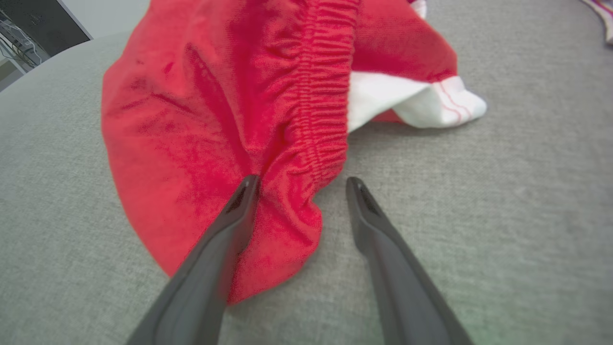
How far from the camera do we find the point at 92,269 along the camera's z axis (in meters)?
0.106

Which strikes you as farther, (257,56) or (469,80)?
(469,80)

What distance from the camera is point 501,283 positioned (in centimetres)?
7.0

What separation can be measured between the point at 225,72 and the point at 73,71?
1.092 ft

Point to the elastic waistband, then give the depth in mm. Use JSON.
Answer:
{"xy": [326, 106], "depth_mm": 87}

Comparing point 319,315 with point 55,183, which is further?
point 55,183

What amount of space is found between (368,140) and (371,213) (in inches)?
1.60

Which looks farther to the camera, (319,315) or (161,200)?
(161,200)

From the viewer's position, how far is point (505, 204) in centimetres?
8.2

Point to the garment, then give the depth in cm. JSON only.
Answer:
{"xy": [216, 120], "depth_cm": 10.5}

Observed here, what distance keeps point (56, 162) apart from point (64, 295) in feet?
0.355

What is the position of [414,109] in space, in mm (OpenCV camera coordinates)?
(47, -26, 100)

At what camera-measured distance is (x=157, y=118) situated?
0.108 metres

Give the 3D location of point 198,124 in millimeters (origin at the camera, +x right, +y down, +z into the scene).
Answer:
(-49, -21, 107)

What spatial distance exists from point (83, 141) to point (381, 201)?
210 mm

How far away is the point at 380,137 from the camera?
0.110 metres

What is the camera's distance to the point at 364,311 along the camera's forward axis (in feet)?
0.245

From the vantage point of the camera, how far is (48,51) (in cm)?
138.9

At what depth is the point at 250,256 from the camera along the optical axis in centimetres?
8.7
